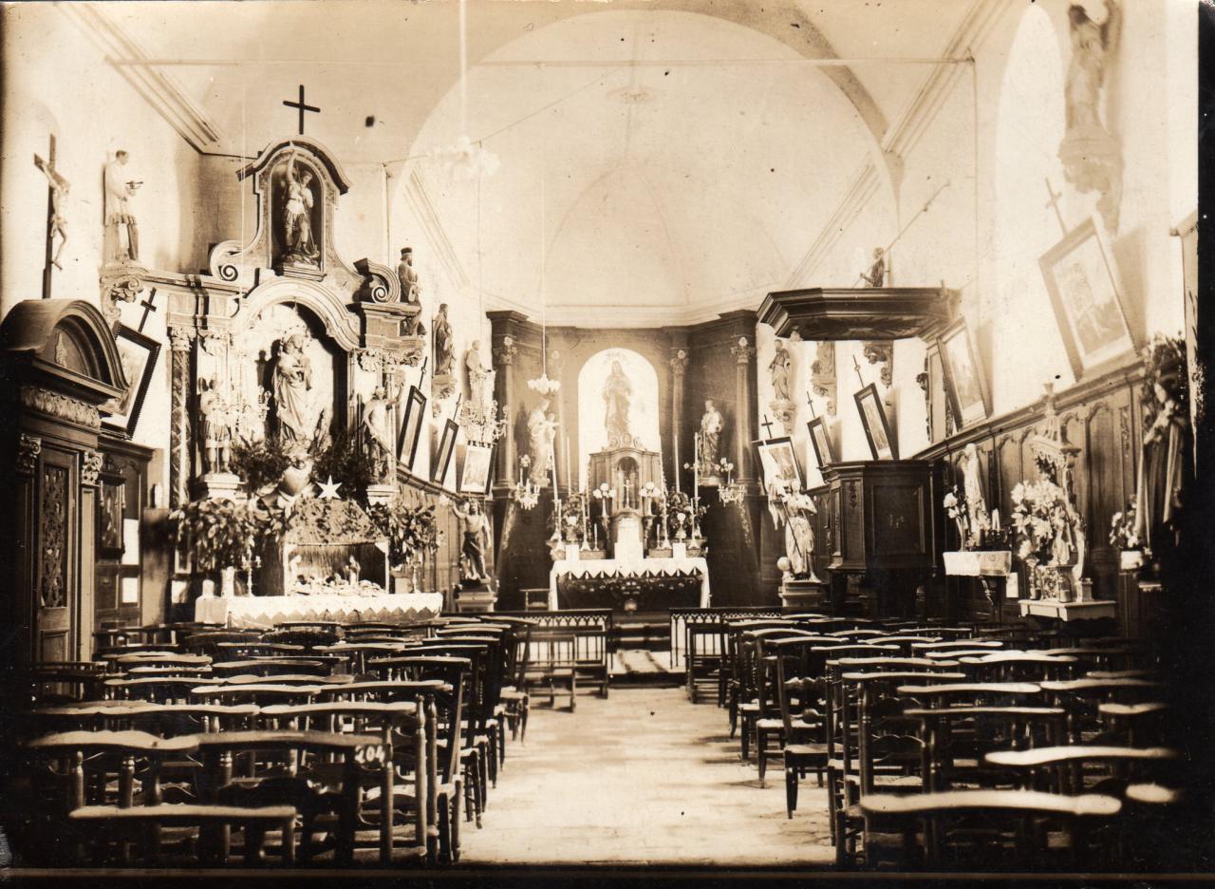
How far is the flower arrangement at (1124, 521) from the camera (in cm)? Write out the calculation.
Edge pixels: (1131, 497), (1137, 549)
Real size ≈ 36.8 cm
Size in pixels = sqrt((1137 - 1131)^2 + (549 - 497)^2) = 52 px
Focal length ≈ 1100 px
Distance = focal length * real size / size in pixels = 1100 * 36.8 / 52 = 778.5 cm
